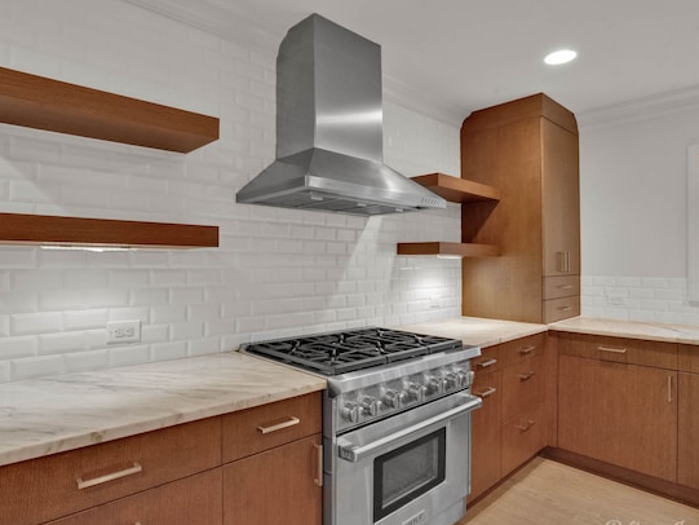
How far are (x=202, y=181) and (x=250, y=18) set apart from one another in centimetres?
83

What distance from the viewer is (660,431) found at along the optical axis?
2785mm

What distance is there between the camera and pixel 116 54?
185 cm

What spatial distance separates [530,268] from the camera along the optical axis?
130 inches

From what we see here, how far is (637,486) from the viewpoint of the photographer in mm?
2877

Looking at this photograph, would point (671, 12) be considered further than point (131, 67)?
Yes

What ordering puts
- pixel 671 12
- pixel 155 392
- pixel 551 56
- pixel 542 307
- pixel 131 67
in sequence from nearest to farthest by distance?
pixel 155 392
pixel 131 67
pixel 671 12
pixel 551 56
pixel 542 307

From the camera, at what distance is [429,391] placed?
82.9 inches

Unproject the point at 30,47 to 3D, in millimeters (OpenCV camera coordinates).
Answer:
(-1193, -803, 1634)

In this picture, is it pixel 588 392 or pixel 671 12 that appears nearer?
pixel 671 12

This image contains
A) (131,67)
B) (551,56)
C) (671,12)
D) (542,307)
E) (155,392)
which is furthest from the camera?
(542,307)

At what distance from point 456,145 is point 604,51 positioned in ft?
4.11

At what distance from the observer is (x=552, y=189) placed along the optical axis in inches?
133

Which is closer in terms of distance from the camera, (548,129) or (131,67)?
(131,67)

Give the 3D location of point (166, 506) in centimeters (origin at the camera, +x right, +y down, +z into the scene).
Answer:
(-55, 73, 131)

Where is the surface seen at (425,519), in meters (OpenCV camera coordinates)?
(0.36, 1.21, 2.10)

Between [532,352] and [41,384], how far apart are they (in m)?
2.75

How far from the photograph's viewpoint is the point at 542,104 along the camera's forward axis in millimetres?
3254

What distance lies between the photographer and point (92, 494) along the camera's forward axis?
1.18 meters

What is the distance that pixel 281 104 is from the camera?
2.37 m

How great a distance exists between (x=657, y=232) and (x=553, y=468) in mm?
1914

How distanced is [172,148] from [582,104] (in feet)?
9.97

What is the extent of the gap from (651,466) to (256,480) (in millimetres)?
2575
